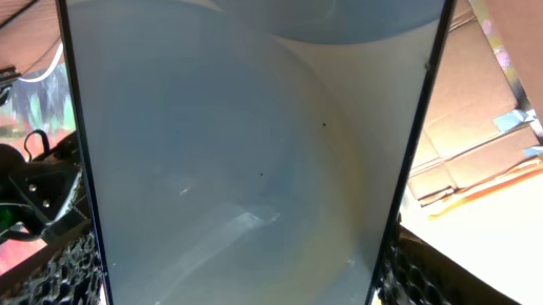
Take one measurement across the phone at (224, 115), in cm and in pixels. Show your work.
Actual size ≈ 7.8 cm
Endpoints: (76, 115), (423, 115)
Size in the image = 423 − 76 = 347 px
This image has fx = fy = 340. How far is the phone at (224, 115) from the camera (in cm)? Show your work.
Depth = focal length × actual size ÷ size in the image = 340 × 7.8 ÷ 347 = 7.6 cm
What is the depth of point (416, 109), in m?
0.07
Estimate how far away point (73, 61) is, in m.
0.07
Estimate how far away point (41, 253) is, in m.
0.07
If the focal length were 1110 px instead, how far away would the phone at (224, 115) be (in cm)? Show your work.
Depth = focal length × actual size ÷ size in the image = 1110 × 7.8 ÷ 347 = 25.0 cm
